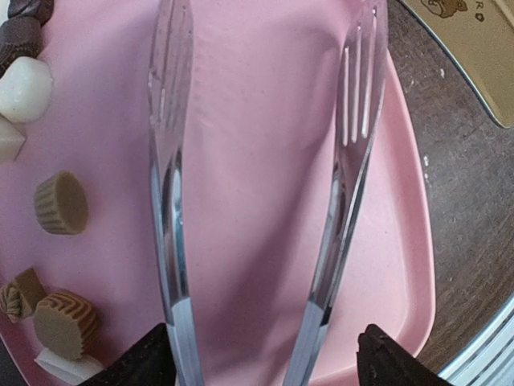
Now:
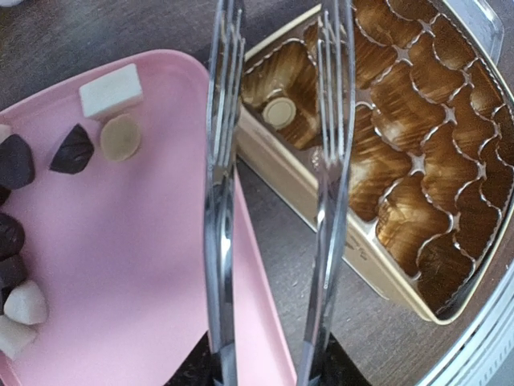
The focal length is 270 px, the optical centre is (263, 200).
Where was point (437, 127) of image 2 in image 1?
out of view
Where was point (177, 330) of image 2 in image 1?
[246, 98]
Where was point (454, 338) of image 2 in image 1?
out of view
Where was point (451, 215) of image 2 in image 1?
out of view
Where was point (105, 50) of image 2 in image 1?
out of view
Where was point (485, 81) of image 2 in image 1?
out of view
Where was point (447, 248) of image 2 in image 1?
out of view
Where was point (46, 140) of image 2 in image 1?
out of view
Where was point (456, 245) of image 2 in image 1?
out of view
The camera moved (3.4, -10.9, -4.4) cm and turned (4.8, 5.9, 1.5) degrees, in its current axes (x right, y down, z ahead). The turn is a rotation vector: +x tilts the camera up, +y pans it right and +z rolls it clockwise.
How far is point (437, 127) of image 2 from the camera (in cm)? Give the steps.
Match in image 1: out of view, so can't triangulate
Depth ≈ 12.7 cm
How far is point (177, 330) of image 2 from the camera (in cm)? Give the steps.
Match in image 1: (246, 98)
Lens distortion: too large to triangulate
Depth ≈ 14.6 cm
